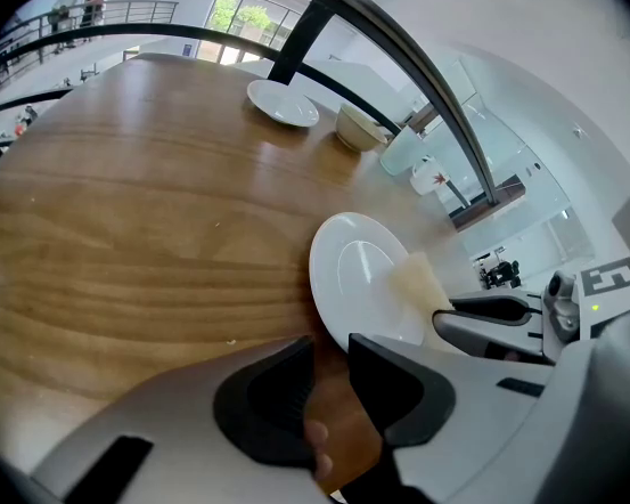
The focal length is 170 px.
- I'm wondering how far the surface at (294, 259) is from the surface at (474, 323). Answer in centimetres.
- 16.2 centimetres.
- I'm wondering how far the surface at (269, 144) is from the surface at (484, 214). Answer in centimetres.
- 169.0 centimetres.
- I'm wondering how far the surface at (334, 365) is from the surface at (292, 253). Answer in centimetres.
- 8.8 centimetres.
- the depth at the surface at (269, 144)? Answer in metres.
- 0.180 metres.
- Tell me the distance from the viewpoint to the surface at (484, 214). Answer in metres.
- 1.033 metres.
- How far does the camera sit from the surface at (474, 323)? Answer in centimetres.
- 10.5 centimetres.
